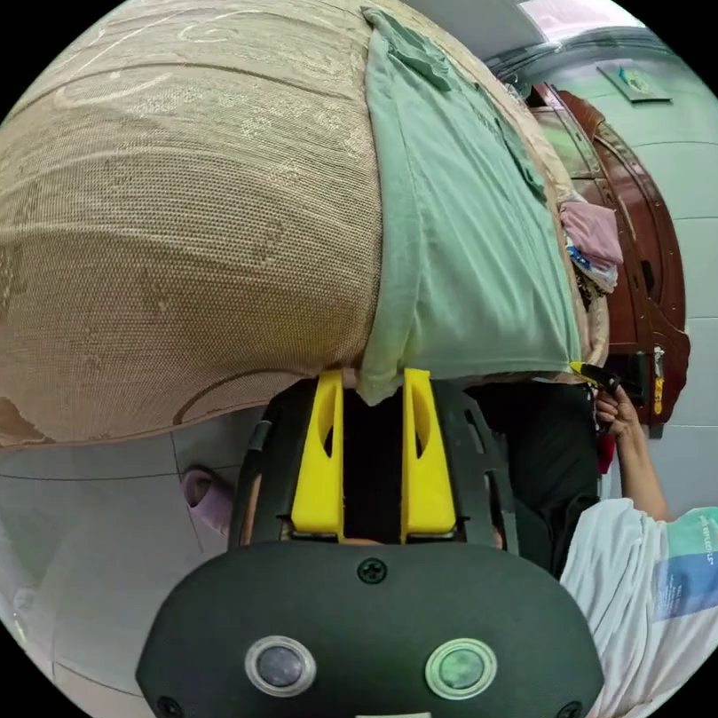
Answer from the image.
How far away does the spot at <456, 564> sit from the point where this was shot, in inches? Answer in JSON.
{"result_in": 1.6}

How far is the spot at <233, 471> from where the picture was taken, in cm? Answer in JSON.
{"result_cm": 60.1}

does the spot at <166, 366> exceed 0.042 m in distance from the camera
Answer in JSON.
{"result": true}

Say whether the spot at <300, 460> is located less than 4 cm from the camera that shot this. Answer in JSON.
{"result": false}

